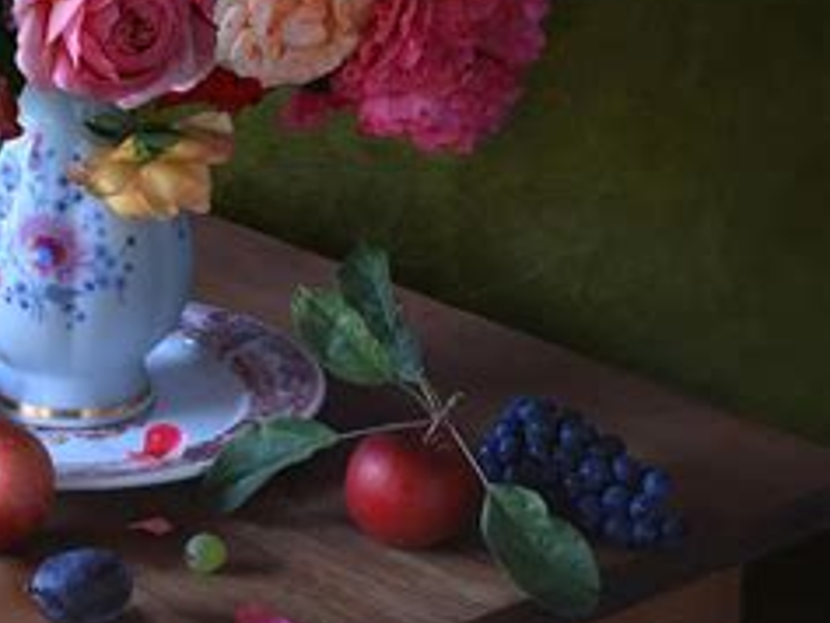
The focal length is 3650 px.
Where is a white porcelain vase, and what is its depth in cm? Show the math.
Pixel: (61, 278)
Edges: (26, 89), (99, 425)
Apparent size = √((99 - 26)² + (425 - 89)²) = 344 px
Actual size ≈ 17.3 cm
Distance from the camera = focal length · actual size / apparent size = 3650 · 17.3 / 344 = 183.6 cm
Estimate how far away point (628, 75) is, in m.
2.108
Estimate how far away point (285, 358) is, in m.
1.926
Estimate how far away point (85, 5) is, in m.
1.663
